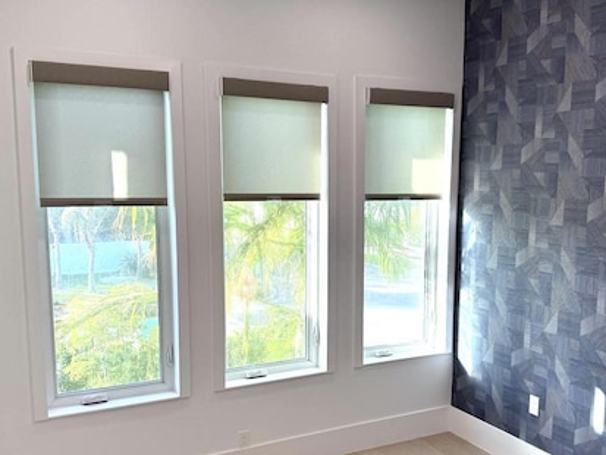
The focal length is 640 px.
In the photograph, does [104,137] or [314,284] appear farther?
[314,284]

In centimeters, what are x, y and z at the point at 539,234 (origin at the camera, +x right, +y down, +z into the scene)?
(128, 4, 339)

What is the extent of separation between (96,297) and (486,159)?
7.61 ft

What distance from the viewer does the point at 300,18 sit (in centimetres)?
347

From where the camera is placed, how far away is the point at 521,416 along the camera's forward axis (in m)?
3.53

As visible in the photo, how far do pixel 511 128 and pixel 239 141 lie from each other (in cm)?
152

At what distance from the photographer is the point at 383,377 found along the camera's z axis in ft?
12.7

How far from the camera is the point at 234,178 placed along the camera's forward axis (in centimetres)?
338

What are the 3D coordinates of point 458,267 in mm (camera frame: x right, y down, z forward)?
(996, 259, 4006)

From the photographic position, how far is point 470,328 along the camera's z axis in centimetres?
392

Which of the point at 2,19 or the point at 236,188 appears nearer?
the point at 2,19

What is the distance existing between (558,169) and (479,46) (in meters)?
0.99

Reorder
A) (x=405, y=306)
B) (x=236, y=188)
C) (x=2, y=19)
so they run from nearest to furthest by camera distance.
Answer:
(x=2, y=19) < (x=236, y=188) < (x=405, y=306)

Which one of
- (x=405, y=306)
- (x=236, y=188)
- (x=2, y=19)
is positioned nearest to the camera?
(x=2, y=19)

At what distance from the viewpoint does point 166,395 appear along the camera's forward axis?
3.30m

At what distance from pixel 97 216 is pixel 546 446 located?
8.74ft

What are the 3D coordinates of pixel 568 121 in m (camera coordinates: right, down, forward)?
(1.36, -0.54, 3.22)

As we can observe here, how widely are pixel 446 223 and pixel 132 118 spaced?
1.97 metres

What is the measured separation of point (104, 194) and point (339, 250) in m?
1.31

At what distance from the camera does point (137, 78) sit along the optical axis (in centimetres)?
310

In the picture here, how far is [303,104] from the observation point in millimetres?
3522

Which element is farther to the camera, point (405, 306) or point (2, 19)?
point (405, 306)

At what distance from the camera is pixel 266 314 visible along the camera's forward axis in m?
3.61
